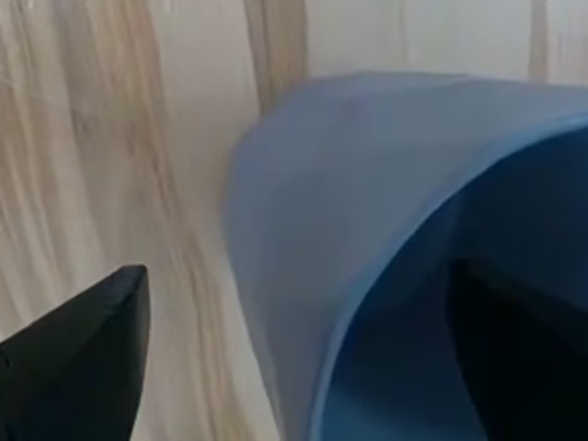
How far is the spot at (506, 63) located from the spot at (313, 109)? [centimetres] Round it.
roughly 7 cm
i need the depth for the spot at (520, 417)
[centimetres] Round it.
roughly 9 cm
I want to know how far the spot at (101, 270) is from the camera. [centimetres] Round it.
roughly 17 cm
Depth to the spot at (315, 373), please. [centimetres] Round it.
roughly 9 cm
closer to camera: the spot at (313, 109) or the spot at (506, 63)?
the spot at (313, 109)
